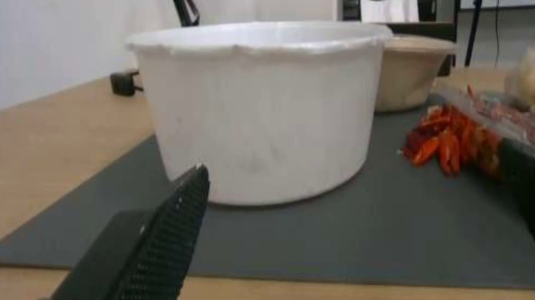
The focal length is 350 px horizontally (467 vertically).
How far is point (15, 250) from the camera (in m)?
0.218
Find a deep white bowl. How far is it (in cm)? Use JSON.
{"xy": [268, 103], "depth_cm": 22.7}
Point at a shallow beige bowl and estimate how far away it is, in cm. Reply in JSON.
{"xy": [414, 58], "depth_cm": 42.1}
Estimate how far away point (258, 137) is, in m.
0.235
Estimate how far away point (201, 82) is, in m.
0.225
